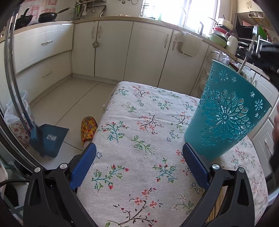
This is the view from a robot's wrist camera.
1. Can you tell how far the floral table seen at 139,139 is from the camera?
Maybe 18.3 centimetres.
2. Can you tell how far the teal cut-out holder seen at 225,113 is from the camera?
Maybe 11.2 centimetres.
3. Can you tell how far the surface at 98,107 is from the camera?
Maybe 87.7 centimetres.
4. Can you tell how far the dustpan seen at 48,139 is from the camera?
Maybe 50.2 centimetres.
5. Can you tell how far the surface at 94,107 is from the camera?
Maybe 86.2 centimetres.
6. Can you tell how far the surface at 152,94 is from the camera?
Maybe 31.0 centimetres.
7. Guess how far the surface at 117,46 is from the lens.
About 92.3 centimetres from the camera.
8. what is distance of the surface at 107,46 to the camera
Close to 92.7 centimetres.
